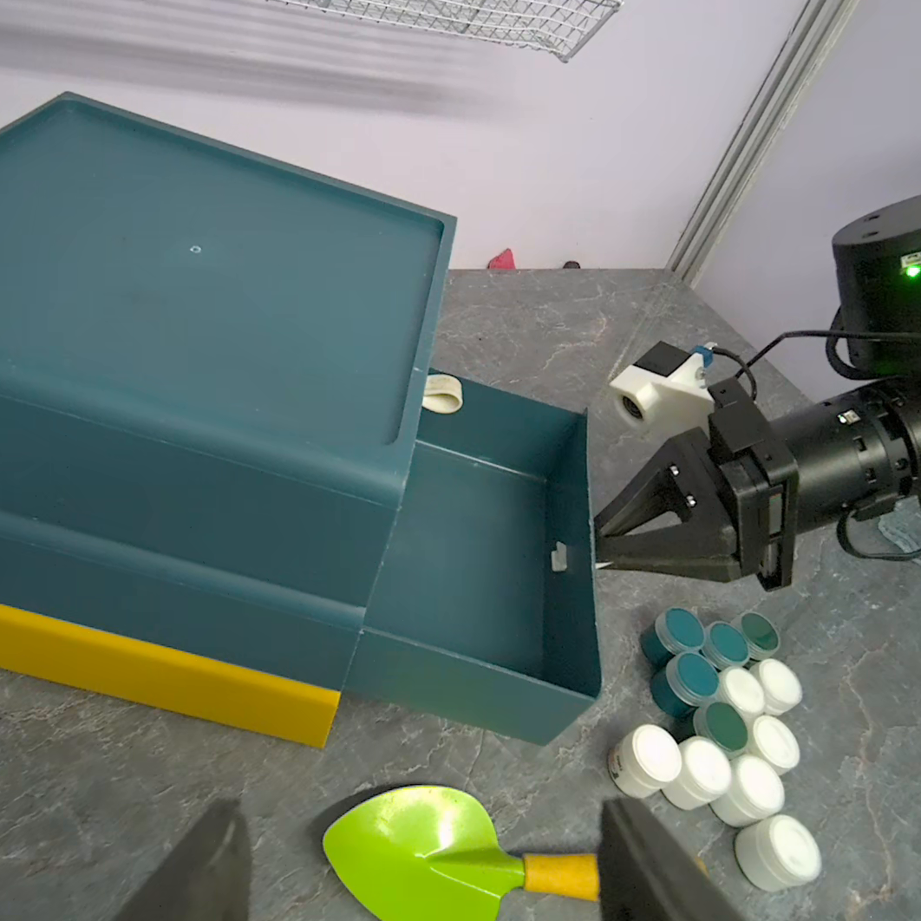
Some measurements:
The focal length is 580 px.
* **Cam-frame fingertip up/down to face the green shovel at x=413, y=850:** Down
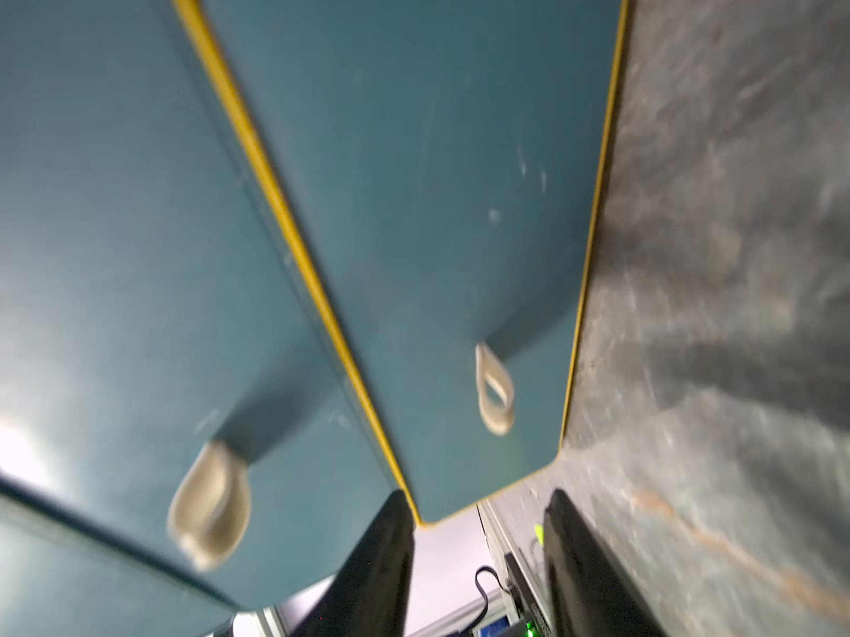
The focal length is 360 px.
* **Cam-frame fingertip up/down to face the drawer at x=430, y=113:** Up
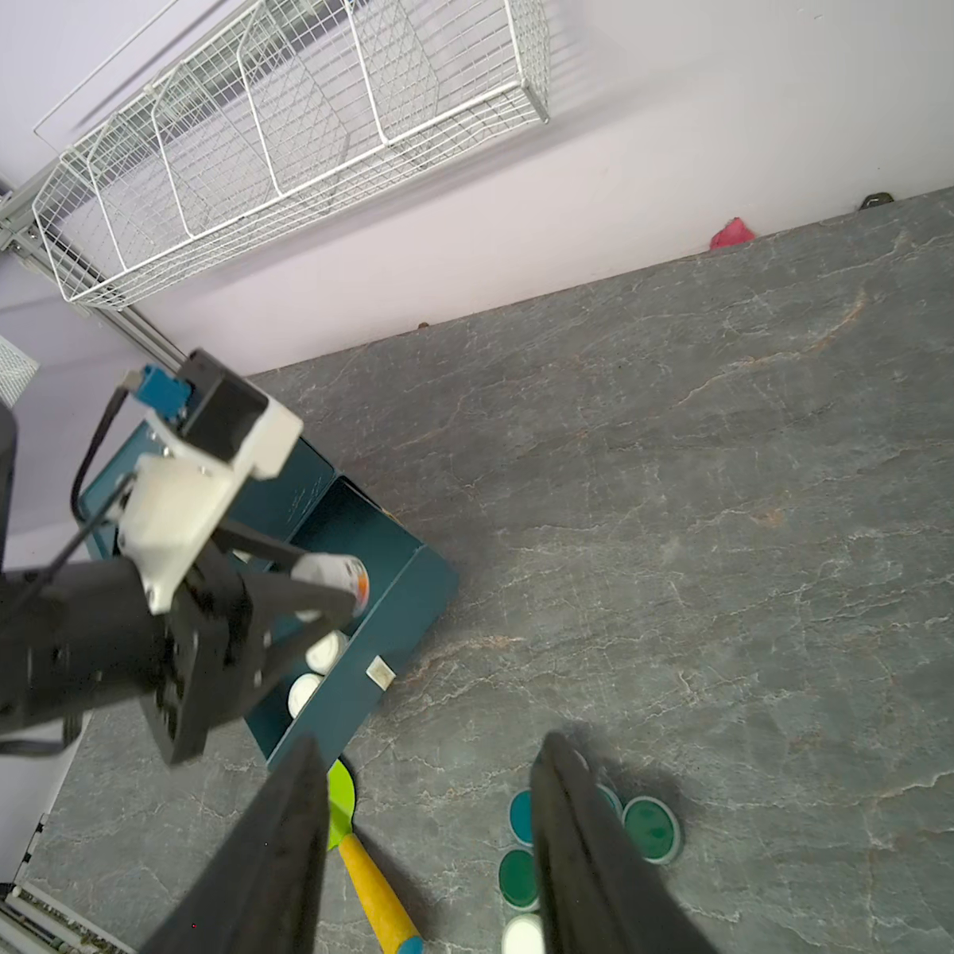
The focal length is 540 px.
* **Cam-frame fingertip up/down to face the green-lidded can at x=649, y=820:** Down
